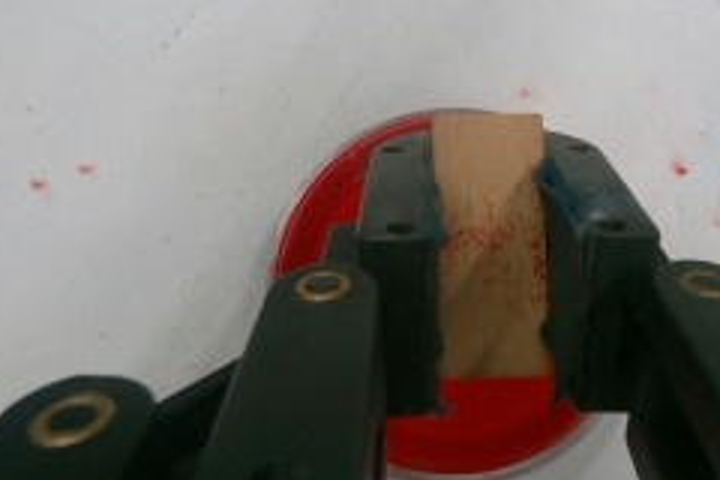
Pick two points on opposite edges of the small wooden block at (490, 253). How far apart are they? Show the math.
True span ≈ 4.1 cm
Edges: (486, 114), (494, 375)
Span in pixels = √((494 − 486)² + (375 − 114)²) = 261 px
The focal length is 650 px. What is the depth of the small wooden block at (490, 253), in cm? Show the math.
Depth = focal length × true span / span in pixels = 650 × 4.1 / 261 = 10.2 cm
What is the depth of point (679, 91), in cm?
15.9
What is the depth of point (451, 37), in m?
0.163
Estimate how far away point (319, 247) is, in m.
0.140
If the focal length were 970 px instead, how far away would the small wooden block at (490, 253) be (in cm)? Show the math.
Depth = focal length × true span / span in pixels = 970 × 4.1 / 261 = 15.2 cm
